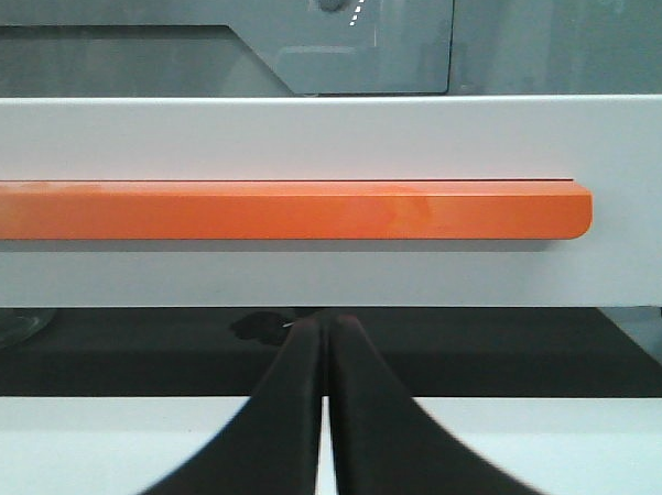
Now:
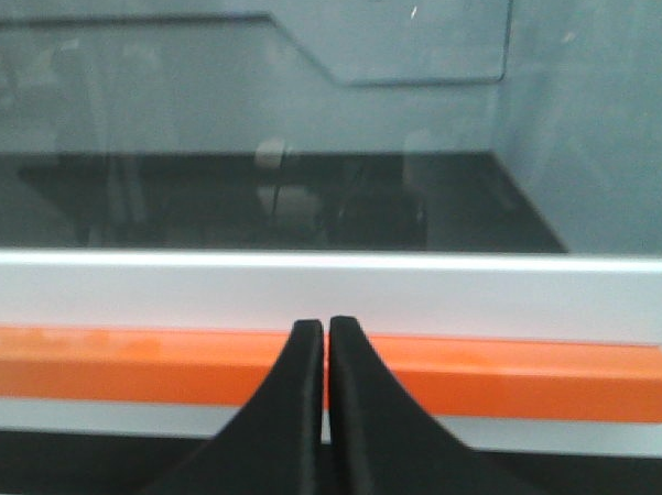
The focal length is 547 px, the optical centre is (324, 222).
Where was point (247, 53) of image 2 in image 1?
[204, 61]
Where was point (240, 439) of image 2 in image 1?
on the gripper
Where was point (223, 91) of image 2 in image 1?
hidden
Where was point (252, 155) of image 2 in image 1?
hidden
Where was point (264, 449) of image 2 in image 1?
on the gripper
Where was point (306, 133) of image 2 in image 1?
hidden
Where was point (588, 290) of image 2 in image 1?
[507, 124]
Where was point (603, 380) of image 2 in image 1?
[521, 197]
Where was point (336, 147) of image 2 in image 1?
hidden
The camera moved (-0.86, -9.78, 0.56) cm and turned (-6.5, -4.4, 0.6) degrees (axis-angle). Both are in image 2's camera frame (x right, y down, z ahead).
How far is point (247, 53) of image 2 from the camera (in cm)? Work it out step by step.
In image 1: (204, 61)
Lens distortion: small
Without the rotation = (204, 61) rotated by (6.5, 4.4, -0.6) degrees = (241, -5)
Disparity in y = -5 − 53 = -58 px
Pixels from centre = -5 − 222 = -227 px
Depth = (focal length × move down − pixels from centre × move ahead) / disparity = (547 × (-9.78) − (-227) × 0.56) / (-58) = (-5349.66 − (-127.12)) / (-58) = -5222.54 / (-58) = 90.0 cm
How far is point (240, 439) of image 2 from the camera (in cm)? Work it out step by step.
In image 1: it moves with the camera, so can't triangulate
Depth ≈ 7.3 cm
